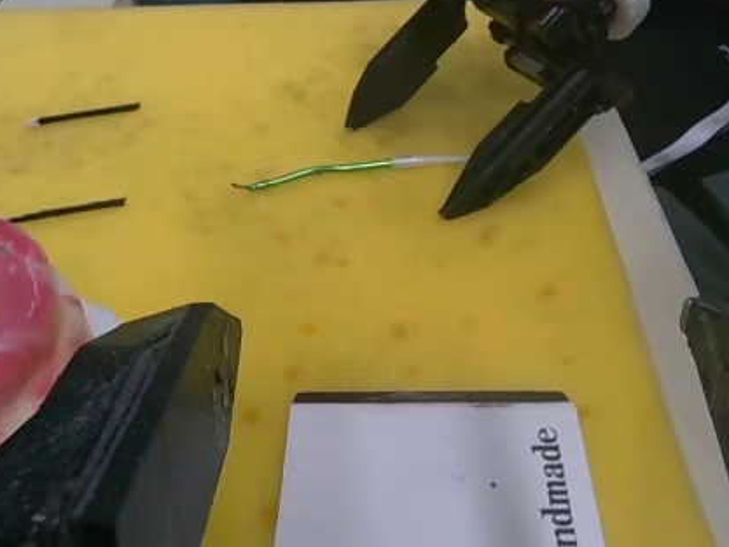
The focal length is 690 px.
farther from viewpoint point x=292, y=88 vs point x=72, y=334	Point x=292, y=88.
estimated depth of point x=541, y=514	17.2 centimetres.
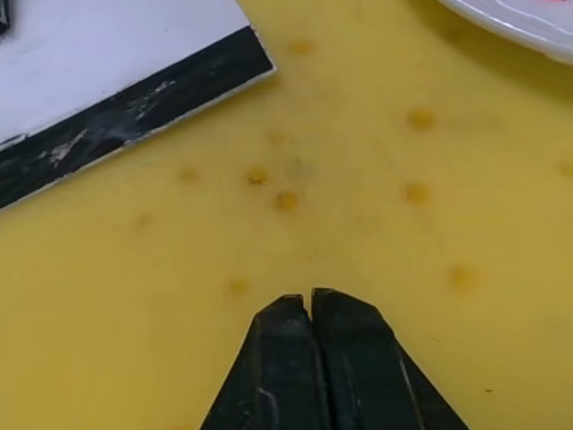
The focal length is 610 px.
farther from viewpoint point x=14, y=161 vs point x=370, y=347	Point x=14, y=161.
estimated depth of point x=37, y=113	12.5 centimetres.
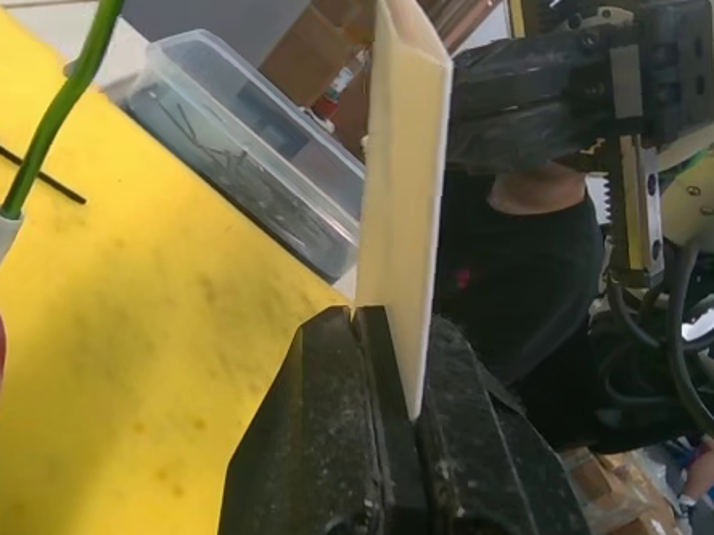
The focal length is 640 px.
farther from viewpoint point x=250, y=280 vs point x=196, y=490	Point x=250, y=280.
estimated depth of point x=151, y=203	35.1 centimetres.
